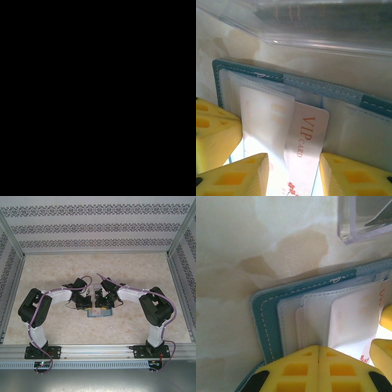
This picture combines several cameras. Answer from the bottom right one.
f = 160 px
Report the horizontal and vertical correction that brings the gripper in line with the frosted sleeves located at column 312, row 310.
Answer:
Shift it 0.3 cm to the left and 3.0 cm up.
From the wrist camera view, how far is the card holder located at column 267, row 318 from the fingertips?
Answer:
The card holder located at column 267, row 318 is 4.1 cm away.
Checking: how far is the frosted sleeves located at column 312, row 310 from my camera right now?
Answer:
About 7.9 cm.
